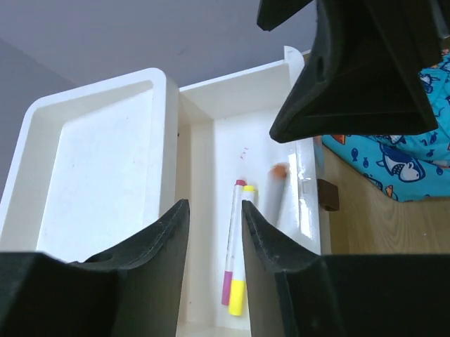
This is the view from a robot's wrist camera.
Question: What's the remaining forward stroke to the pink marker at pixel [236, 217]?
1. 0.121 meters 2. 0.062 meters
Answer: 2. 0.062 meters

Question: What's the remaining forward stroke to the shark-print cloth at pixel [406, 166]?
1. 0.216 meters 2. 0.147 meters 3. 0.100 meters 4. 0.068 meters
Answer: 2. 0.147 meters

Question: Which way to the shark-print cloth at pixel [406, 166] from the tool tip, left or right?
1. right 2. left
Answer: 1. right

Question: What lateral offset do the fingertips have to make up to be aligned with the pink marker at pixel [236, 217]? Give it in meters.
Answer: right 0.016 meters

